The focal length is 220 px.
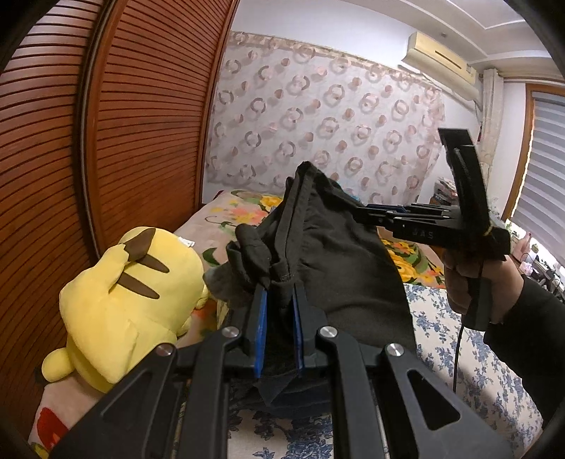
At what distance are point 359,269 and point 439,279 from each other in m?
1.113

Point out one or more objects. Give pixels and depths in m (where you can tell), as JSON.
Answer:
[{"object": "black pants", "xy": [328, 247], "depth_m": 0.189}, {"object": "patterned curtain", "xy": [318, 117], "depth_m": 1.704}, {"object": "blue-flowered sheet", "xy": [459, 353]}, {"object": "yellow plush toy", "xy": [134, 307], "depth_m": 0.308}, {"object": "slatted wooden wardrobe", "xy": [106, 141], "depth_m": 0.382}]

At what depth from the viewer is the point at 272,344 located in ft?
0.406

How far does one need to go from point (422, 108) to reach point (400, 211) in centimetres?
211.0

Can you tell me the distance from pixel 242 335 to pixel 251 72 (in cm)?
210.2

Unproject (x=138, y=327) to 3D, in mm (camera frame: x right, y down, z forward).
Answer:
(-239, 156, 285)

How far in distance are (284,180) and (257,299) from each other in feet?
6.501

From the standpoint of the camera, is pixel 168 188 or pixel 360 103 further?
pixel 360 103

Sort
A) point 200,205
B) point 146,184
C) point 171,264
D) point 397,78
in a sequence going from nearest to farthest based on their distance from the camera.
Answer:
point 171,264
point 146,184
point 200,205
point 397,78

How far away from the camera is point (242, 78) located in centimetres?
156.9

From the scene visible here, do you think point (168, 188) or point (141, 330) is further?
point (168, 188)

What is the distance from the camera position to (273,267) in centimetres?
12.4

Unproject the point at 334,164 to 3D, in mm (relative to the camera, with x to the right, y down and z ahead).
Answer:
(502, -646, 1898)

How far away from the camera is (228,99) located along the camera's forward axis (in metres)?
1.671

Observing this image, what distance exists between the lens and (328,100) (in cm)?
162.0

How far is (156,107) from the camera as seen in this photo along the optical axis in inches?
21.22

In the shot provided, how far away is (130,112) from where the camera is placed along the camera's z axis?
16.97 inches

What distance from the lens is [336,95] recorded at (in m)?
1.587
